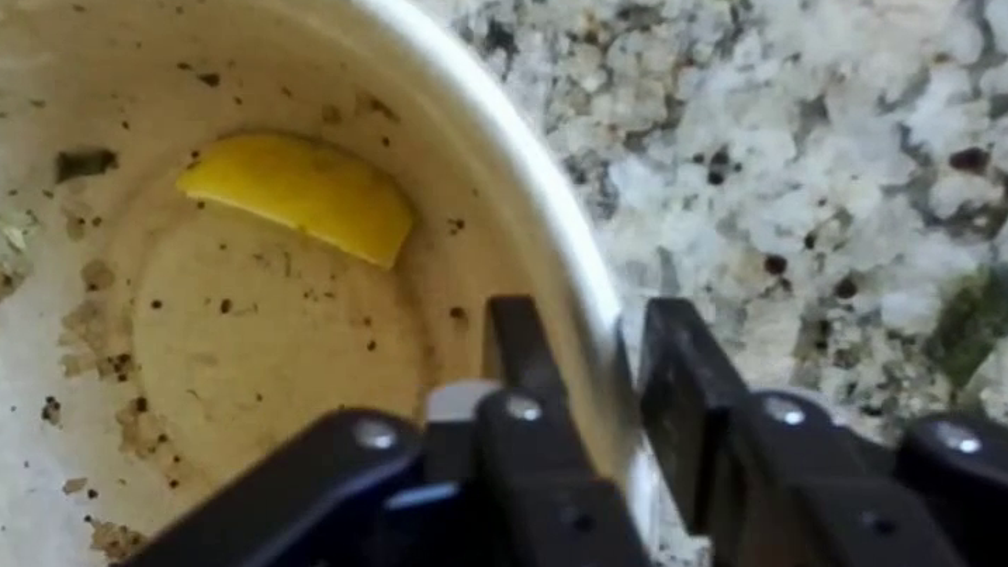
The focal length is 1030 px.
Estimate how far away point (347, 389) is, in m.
0.247
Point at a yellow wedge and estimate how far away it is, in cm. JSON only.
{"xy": [304, 192], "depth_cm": 22.7}
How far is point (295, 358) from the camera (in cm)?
24.8
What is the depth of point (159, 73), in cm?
21.8
